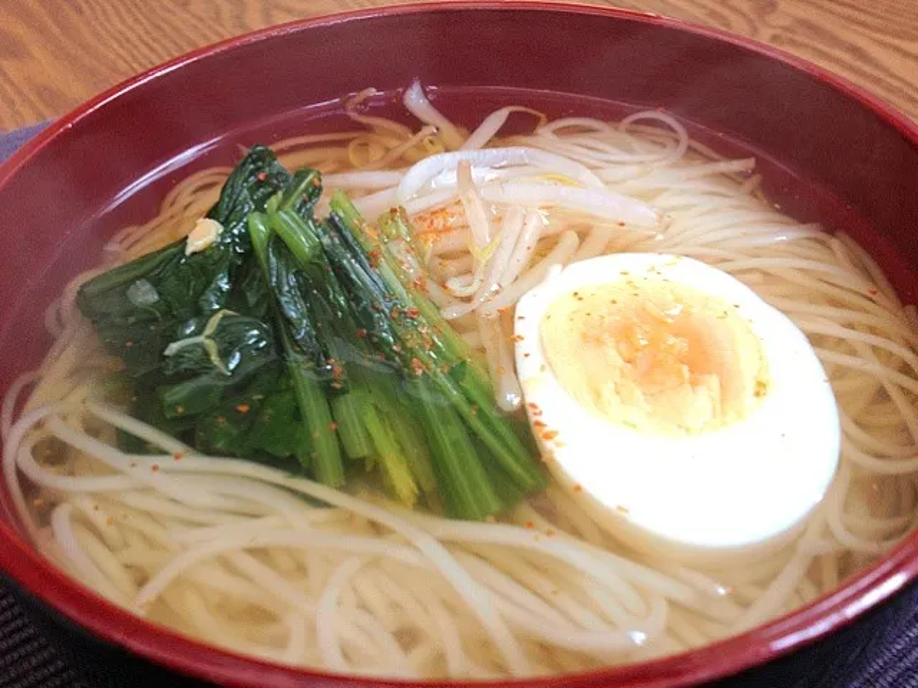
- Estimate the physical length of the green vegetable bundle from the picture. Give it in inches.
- 2.8 inches.
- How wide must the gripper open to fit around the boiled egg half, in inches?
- 1.6 inches.
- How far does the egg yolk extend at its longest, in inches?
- 1.3 inches.
